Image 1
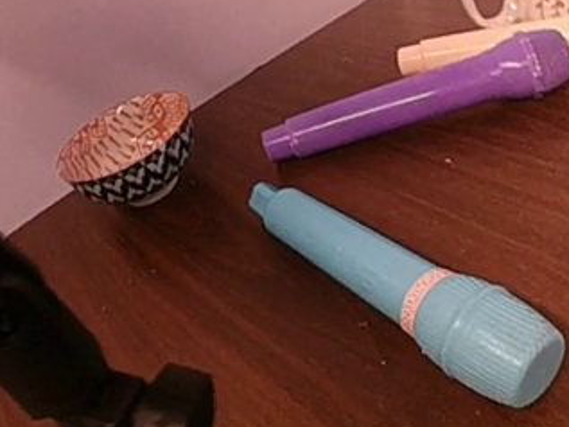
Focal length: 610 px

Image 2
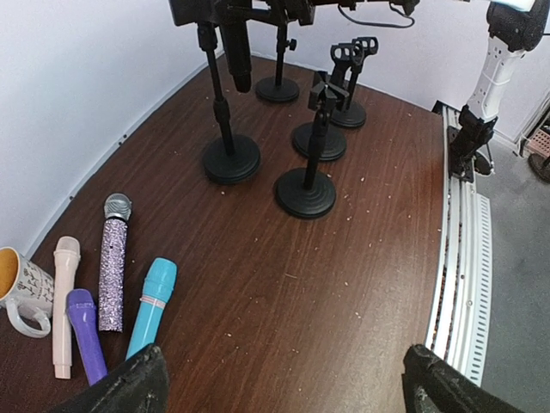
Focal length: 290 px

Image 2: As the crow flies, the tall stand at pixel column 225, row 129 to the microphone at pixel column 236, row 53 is 6 inches.
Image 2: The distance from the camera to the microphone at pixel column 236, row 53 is 13 inches.
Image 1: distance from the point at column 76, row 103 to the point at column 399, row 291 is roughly 17 inches
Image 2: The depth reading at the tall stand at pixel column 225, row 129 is 19 inches.
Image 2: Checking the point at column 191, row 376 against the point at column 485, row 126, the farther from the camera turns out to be the point at column 485, row 126.
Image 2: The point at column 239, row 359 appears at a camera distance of 15 inches.
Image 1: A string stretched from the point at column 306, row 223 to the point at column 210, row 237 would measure 4 inches.
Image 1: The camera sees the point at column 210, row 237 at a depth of 16 inches.
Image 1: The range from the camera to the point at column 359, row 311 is 13 inches.
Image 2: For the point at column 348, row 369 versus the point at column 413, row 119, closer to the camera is the point at column 348, row 369.
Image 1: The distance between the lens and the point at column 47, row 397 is 5 inches.
